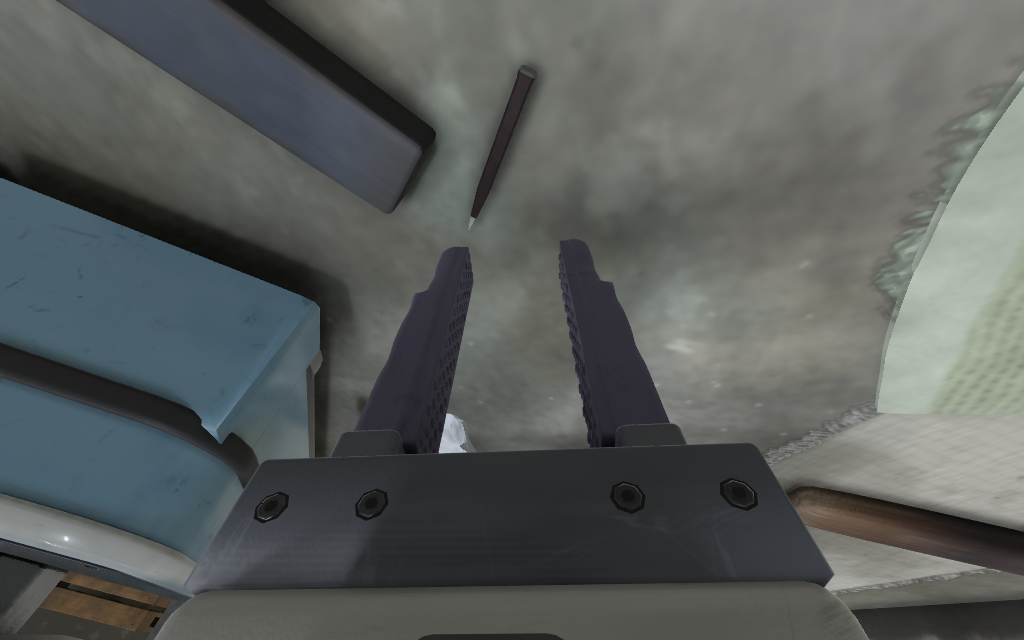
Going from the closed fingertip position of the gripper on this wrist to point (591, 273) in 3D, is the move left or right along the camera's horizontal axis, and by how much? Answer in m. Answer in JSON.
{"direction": "right", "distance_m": 0.026}

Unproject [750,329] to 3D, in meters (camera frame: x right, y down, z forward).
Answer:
(0.177, 0.007, 0.293)

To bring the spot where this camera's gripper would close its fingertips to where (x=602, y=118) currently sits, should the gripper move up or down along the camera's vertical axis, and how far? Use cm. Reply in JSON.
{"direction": "up", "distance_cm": 8.2}

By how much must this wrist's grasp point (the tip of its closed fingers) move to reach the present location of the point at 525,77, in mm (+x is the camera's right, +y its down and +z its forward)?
(5, -95, 28)

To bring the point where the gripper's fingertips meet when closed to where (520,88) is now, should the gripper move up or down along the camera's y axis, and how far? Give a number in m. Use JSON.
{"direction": "up", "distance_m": 0.092}

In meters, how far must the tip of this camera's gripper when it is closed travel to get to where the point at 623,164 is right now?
0.106

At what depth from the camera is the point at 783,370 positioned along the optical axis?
317 mm

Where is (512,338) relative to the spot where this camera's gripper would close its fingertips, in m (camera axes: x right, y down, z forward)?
(-0.001, 0.041, 0.186)

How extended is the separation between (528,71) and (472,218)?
9.4cm

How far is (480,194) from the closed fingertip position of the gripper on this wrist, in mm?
99

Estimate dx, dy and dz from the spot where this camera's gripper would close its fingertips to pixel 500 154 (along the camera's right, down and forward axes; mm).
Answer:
(-8, -70, 59)

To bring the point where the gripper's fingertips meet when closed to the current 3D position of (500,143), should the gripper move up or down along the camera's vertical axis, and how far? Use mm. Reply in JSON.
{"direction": "up", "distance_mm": 74}

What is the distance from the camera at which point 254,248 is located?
33.2 cm

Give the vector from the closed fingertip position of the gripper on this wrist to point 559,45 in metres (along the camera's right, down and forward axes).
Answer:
(0.022, -0.108, 0.023)

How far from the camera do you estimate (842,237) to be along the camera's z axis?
0.756 feet

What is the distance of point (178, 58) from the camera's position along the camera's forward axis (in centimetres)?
20.1

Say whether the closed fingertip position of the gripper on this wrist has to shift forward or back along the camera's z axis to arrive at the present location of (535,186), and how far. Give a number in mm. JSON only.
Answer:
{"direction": "forward", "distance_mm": 78}

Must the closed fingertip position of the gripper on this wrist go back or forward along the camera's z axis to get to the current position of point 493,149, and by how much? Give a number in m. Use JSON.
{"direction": "forward", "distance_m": 0.057}
